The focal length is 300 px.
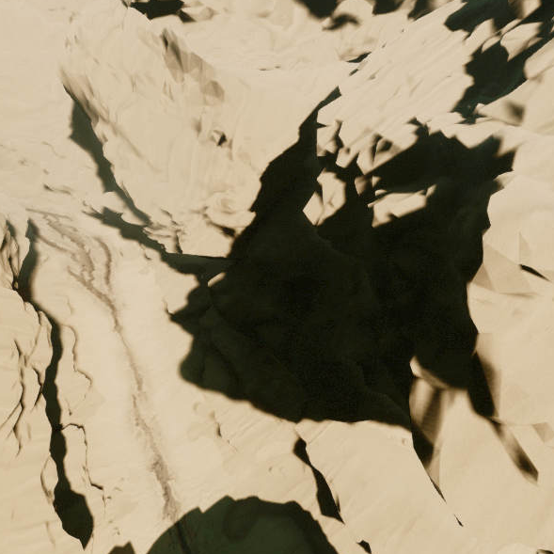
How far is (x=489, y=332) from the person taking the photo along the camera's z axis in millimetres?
5824

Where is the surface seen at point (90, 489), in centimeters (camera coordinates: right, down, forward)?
(-1064, 1213, 1757)

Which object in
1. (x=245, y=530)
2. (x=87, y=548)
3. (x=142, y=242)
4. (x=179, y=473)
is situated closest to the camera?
(x=87, y=548)

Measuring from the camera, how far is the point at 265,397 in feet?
71.6

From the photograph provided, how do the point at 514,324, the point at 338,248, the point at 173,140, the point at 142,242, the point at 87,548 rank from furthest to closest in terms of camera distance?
the point at 142,242, the point at 173,140, the point at 87,548, the point at 338,248, the point at 514,324

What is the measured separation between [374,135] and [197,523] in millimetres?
23491

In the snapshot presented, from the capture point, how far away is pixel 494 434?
5.62 meters

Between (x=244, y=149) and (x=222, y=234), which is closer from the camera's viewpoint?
(x=244, y=149)

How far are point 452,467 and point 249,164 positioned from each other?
18.6 metres

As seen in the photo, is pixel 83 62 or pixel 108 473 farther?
pixel 83 62

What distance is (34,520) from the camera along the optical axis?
12.7m

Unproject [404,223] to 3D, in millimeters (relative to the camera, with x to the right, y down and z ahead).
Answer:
(3385, -1428, 7883)

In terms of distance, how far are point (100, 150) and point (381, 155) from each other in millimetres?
27386

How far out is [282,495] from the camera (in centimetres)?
1956

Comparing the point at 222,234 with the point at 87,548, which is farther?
the point at 222,234

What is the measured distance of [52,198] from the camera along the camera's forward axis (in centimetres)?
2960

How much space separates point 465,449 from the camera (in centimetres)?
548

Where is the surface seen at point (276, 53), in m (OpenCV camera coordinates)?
(-0.06, -18.47, 24.50)

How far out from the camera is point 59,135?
29.3 meters

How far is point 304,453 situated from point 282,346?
884cm

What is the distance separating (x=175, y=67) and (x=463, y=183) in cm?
1972

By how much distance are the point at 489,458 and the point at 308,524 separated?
18142 mm

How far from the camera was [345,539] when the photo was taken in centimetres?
1816
